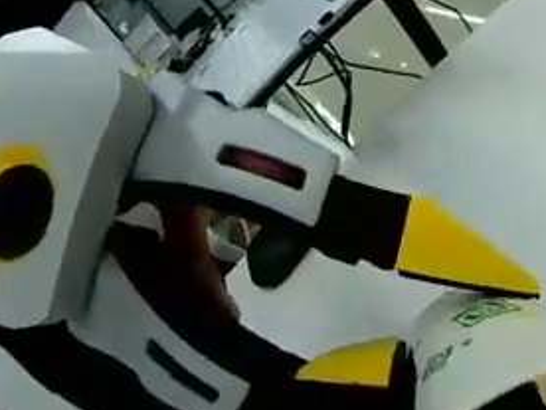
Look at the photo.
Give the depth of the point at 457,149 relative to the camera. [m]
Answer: The distance between the lens and the point at 457,149 is 0.352 metres.
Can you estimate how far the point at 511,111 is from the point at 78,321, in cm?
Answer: Measured in 3D, the distance from the point at 78,321 to the point at 511,111 is 36.8 centimetres.
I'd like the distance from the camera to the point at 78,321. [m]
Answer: In this image, the depth of the point at 78,321 is roughly 0.126 metres.
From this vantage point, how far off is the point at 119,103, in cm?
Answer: The distance between the lens and the point at 119,103 is 10.2 centimetres.
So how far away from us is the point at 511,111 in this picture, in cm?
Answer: From where the picture was taken, the point at 511,111 is about 32.6 centimetres away.
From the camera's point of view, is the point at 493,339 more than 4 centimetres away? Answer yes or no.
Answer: Yes.
